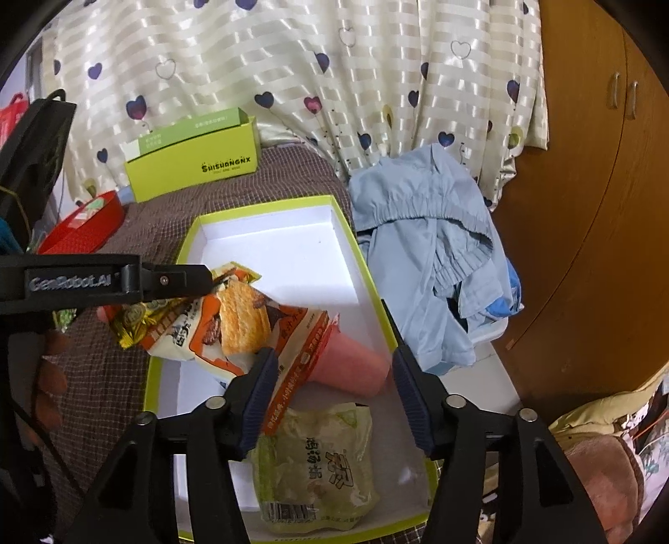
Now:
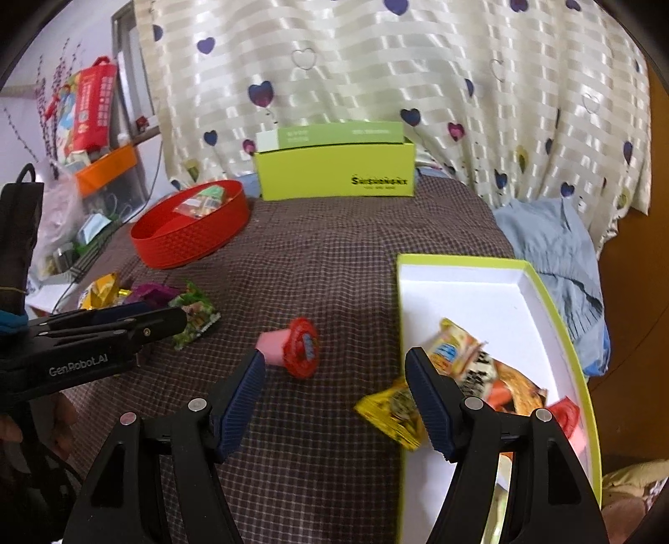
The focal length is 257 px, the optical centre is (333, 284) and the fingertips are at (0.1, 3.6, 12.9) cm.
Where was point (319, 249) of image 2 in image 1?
[158, 231]
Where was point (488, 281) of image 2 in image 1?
[298, 224]
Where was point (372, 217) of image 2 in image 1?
[207, 195]
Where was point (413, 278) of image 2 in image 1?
[218, 236]
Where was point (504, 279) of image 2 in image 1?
[314, 219]
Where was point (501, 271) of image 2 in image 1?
[307, 210]
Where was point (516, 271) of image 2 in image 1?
[323, 207]
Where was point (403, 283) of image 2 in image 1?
[204, 242]
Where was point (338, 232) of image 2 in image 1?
[175, 214]
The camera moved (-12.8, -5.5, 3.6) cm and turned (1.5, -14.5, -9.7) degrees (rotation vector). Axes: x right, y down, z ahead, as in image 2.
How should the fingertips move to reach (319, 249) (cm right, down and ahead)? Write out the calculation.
Same point in image 1: (158, 231)
Lens distortion: too large to triangulate
Estimated depth ≈ 30.1 cm
Right of the camera = (x − centre x) × depth / focal length = (319 − 333) × 30.1 / 257 = -1.6 cm
Down from the camera = (y − centre y) × depth / focal length = (249 − 284) × 30.1 / 257 = -4.1 cm
From the fingertips = (right, down, depth) − fingertips = (-1.6, -4.1, 30.1) − (0.1, 3.6, 12.9) = (-1.7, -7.7, 17.2) cm
Is that point where the fingertips would close? no
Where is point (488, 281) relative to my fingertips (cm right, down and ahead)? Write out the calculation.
Same point in image 1: (298, 224)
Lens distortion: too large to triangulate
Estimated depth ≈ 23.6 cm
Right of the camera ≈ 16.3 cm
Down from the camera ≈ -0.3 cm
From the fingertips = (right, down, depth) − fingertips = (16.3, -0.3, 23.6) − (0.1, 3.6, 12.9) = (16.2, -3.9, 10.7) cm
Is that point where the fingertips would close? no
